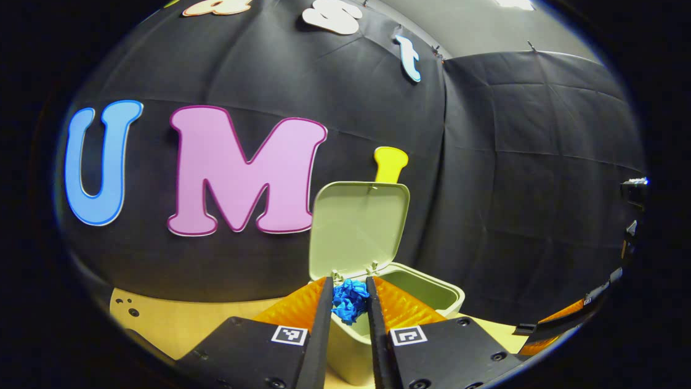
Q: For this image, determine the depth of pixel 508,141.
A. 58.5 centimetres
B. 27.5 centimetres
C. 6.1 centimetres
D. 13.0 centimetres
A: A
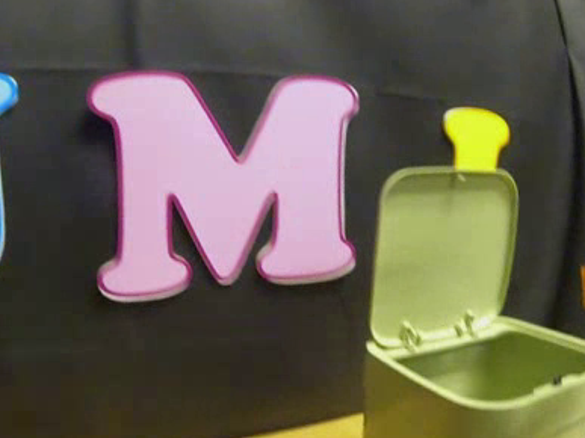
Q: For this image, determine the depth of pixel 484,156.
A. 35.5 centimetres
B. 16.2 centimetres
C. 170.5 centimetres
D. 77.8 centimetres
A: D
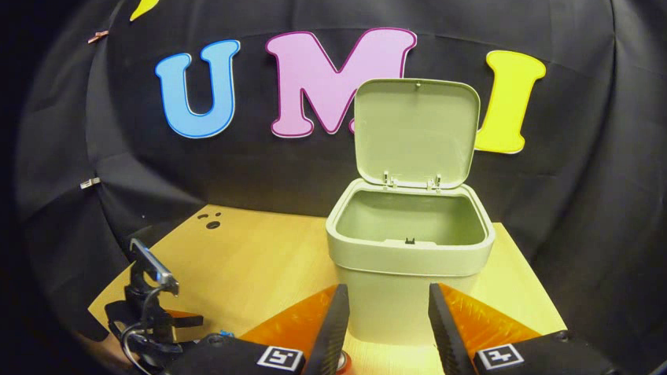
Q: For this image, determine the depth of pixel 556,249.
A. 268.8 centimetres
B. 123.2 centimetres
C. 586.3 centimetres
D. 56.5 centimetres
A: D
